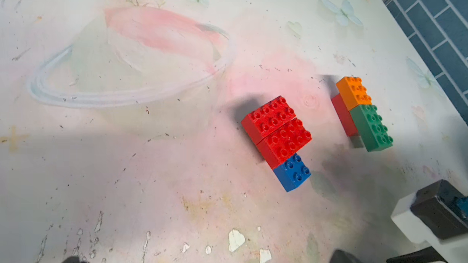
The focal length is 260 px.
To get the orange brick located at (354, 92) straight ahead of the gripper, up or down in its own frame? down
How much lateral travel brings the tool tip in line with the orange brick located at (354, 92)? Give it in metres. 0.217 m right
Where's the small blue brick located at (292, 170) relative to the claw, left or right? right
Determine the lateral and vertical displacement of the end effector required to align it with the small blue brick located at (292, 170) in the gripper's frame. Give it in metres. 0.096 m right and 0.100 m down
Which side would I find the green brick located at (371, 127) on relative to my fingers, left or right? right
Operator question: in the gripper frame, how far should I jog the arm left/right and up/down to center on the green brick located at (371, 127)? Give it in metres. 0.230 m right and 0.092 m down
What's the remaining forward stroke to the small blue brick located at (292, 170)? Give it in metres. 0.171 m
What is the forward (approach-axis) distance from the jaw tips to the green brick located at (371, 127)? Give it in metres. 0.251 m
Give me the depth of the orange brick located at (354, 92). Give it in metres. 0.382 m
